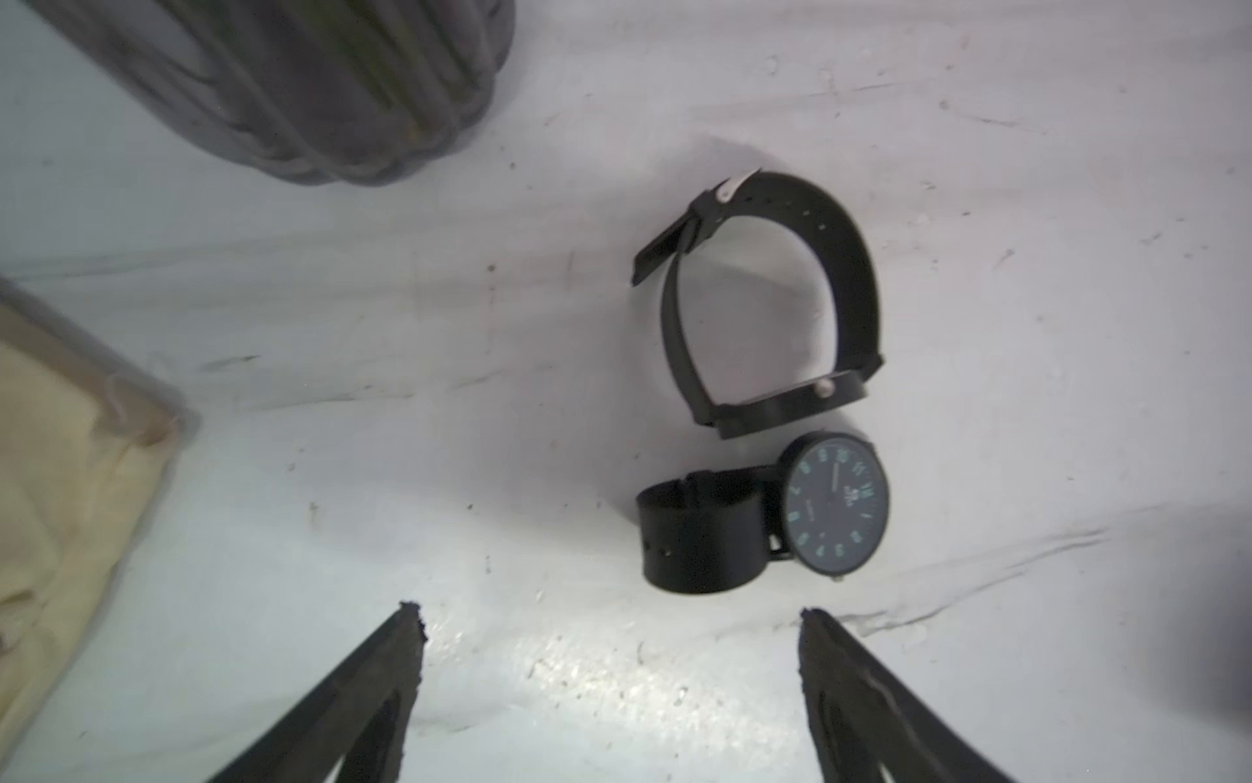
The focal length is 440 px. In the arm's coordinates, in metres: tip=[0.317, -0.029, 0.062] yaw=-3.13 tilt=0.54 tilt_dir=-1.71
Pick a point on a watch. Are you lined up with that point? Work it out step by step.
Watch: pixel (802, 507)
Going straight down, the gripper lands at: (603, 565)
Error right in the image ≈ 0.058 m
Error up in the image ≈ 0.019 m
Image right, in the arm's axes = (cos(yaw), sin(yaw)) = (cos(-3.13), sin(-3.13)) = (-1.000, -0.012)
Image up, in the arm's axes = (-sin(yaw), cos(yaw)) = (0.012, -1.000)
Move = error right · image right + error up · image up = 0.058 · (-1.000, -0.012) + 0.019 · (0.012, -1.000) = (-0.058, -0.020) m
New position = tip + move = (0.317, -0.029) + (-0.058, -0.020) = (0.259, -0.049) m
Length of the move = √((-0.058)² + (-0.020)²) = 0.061 m
Lined up (within 0.02 m)? 0.061 ≥ 0.02, so no
